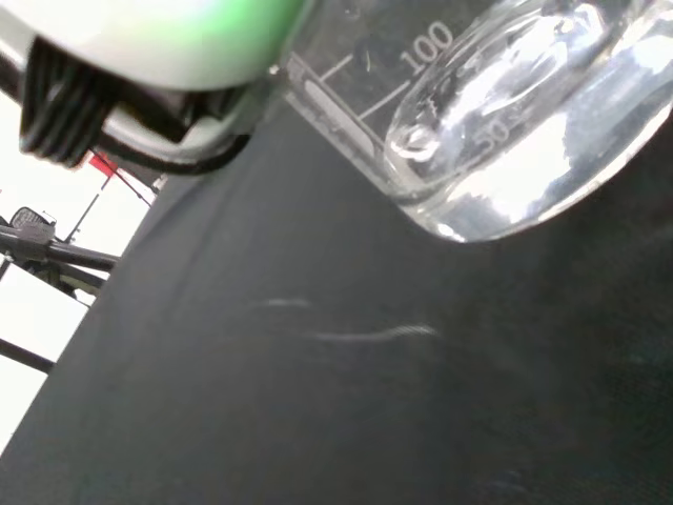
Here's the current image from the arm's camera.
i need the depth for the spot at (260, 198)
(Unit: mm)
376 millimeters
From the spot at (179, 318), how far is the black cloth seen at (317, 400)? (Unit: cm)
18.8 centimeters
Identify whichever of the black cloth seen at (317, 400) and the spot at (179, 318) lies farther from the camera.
the spot at (179, 318)
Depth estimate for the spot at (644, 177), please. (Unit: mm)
142 millimeters
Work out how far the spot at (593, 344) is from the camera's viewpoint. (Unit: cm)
12.7 centimeters
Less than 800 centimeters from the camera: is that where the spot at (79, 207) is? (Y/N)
Y
